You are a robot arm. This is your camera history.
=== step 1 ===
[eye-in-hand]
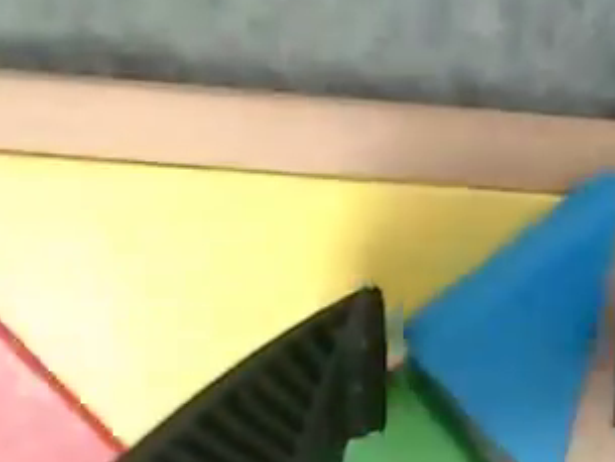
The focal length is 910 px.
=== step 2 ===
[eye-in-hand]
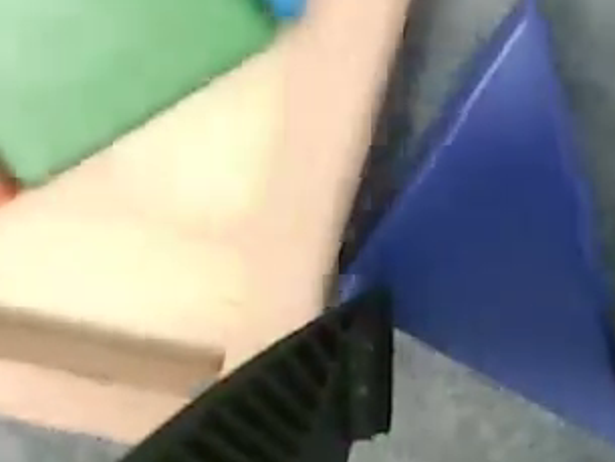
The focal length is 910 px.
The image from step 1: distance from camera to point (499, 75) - 126 mm
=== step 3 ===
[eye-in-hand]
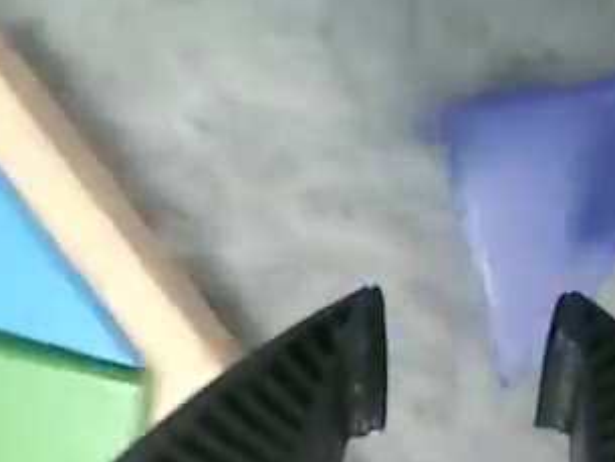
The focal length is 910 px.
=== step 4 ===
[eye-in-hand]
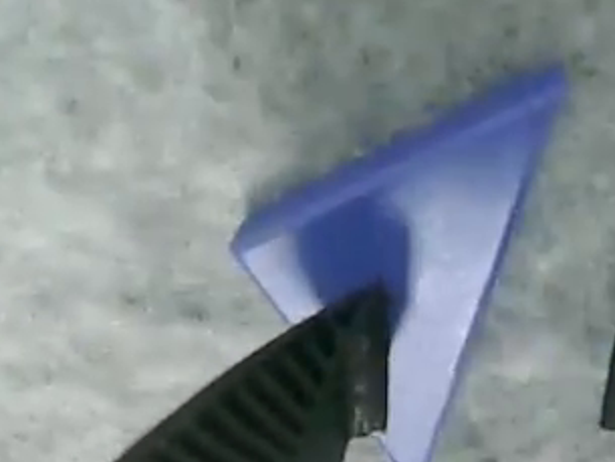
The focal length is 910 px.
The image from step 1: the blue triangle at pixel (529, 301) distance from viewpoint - 120 mm
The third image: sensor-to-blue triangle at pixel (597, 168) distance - 138 mm
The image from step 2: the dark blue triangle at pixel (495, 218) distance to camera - 106 mm
